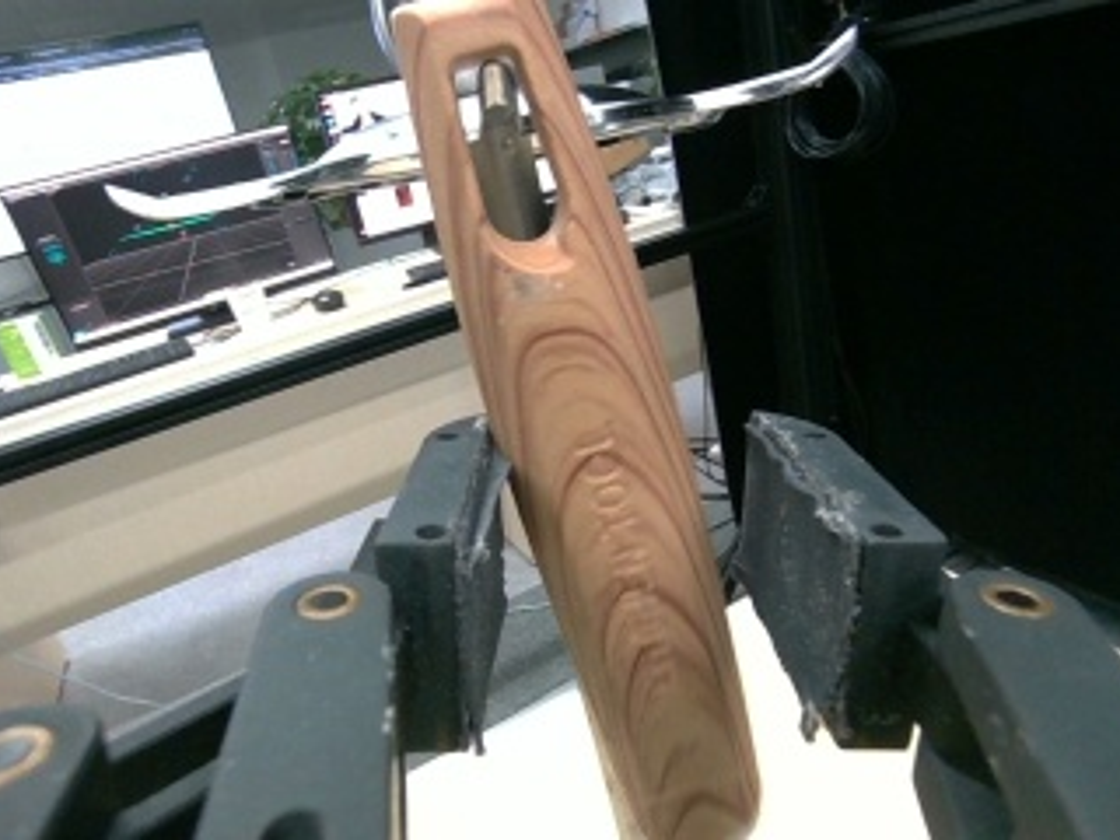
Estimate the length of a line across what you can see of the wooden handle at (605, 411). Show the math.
Real size ≈ 2.5 cm
Edge pixels: (500, 442), (671, 393)
Apparent size = √((671 - 500)² + (442 - 393)²) = 178 px
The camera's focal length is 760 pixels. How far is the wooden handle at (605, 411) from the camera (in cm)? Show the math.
Depth = focal length × real size / apparent size = 760 × 2.5 / 178 = 10.7 cm
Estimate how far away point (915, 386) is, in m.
1.409
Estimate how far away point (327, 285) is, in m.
1.709
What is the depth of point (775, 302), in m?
1.438
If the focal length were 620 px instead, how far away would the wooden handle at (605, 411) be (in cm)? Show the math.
Depth = focal length × real size / apparent size = 620 × 2.5 / 178 = 8.7 cm
